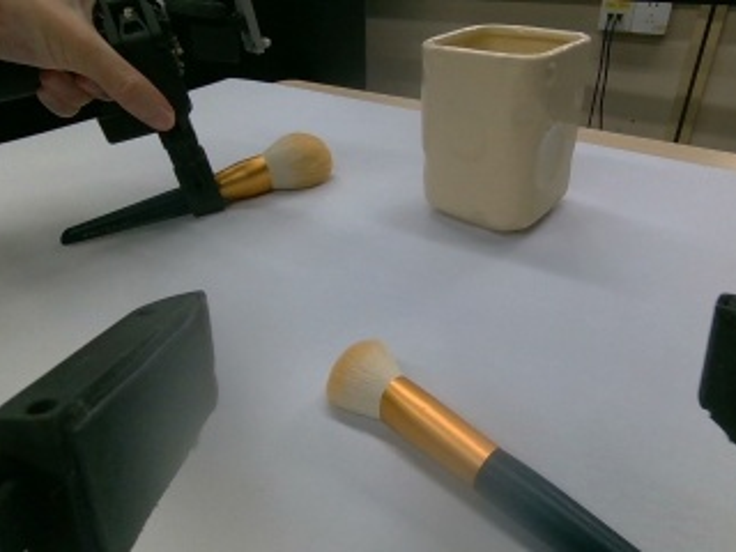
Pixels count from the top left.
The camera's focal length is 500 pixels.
depth at the spot at pixel (468, 327): 9.6 in.
3D distance between the spot at pixel (217, 449) and the spot at pixel (468, 440): 3.9 in.
the spot at pixel (217, 449) distance from lens: 7.9 in.
direct distance the spot at pixel (594, 481)–the spot at pixel (286, 357): 5.6 in.
the spot at pixel (24, 240) depth (from camera): 14.0 in.
Euclidean distance the spot at pixel (468, 327) to the spot at pixel (24, 240): 12.1 in.
